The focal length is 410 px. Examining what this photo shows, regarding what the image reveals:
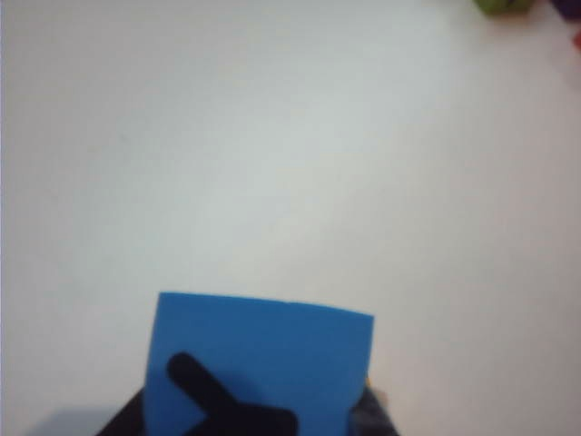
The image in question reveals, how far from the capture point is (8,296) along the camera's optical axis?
0.234m

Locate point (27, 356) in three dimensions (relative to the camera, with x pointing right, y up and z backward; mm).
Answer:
(-144, -73, -219)

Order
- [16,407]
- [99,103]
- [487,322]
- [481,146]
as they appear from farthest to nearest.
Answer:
[481,146] → [99,103] → [487,322] → [16,407]

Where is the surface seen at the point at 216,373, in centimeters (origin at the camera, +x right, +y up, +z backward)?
(-1.7, -3.3, -8.8)

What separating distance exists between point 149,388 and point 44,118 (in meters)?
0.282

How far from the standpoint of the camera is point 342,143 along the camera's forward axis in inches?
12.49

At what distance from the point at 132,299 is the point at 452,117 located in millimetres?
280

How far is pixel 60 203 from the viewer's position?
0.872ft

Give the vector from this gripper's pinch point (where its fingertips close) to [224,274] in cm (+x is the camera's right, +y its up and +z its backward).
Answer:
(-3.6, 0.4, -15.9)

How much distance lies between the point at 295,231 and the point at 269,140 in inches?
3.13

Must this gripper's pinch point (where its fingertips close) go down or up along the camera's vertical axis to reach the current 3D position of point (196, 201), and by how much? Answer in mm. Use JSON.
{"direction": "up", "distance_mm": 50}

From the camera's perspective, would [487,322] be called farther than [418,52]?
No

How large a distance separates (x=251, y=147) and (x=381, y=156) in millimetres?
100

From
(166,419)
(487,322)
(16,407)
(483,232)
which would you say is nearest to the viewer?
(166,419)

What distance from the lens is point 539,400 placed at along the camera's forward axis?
238mm

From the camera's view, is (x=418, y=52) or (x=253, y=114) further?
(x=418, y=52)

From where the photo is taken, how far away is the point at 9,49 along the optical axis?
1.080ft

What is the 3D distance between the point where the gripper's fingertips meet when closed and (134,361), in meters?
0.156

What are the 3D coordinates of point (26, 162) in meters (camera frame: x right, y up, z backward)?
(-0.183, 0.038, -0.279)

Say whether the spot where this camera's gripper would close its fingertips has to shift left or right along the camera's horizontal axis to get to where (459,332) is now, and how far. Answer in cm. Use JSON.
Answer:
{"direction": "right", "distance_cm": 10.8}

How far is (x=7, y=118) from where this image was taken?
0.295 m

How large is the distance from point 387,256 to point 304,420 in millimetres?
195

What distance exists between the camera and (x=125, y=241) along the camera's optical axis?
258 millimetres

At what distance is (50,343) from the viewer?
224 mm

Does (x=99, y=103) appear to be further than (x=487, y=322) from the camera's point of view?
Yes

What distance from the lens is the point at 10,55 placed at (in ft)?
1.069
